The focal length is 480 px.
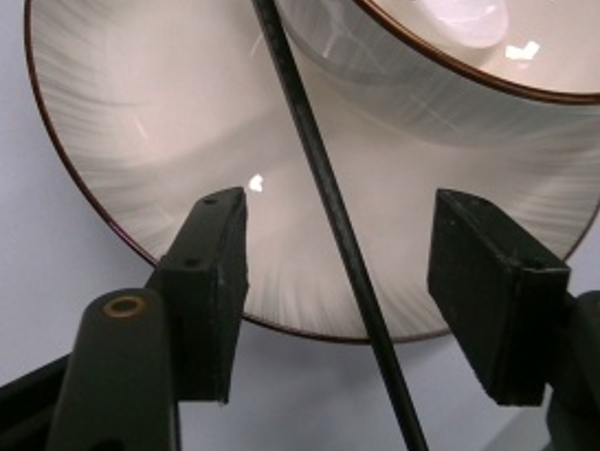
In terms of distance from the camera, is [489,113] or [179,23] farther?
[179,23]

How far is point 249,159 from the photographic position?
14.9cm

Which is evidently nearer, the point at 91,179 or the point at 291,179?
the point at 91,179

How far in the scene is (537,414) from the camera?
15.8 cm

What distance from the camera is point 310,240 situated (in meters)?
0.144

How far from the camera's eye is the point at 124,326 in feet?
0.213

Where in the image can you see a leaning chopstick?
[321,188]

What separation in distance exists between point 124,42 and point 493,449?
17.2 centimetres

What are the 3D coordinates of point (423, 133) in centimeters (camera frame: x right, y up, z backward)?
(3.1, 2.3, -12.0)

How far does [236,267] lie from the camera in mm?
90

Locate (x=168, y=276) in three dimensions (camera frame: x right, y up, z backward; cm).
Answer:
(-2.0, -0.8, -7.3)

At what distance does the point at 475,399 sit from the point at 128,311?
0.413 feet

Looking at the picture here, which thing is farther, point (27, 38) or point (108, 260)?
point (108, 260)

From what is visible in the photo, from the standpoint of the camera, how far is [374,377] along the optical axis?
0.490 ft

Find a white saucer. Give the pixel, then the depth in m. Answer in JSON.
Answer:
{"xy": [157, 122], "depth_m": 0.145}

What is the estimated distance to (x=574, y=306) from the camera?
0.072 m

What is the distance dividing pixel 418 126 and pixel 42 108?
91 millimetres

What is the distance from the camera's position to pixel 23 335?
0.429 ft

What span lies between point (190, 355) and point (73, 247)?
0.267 ft
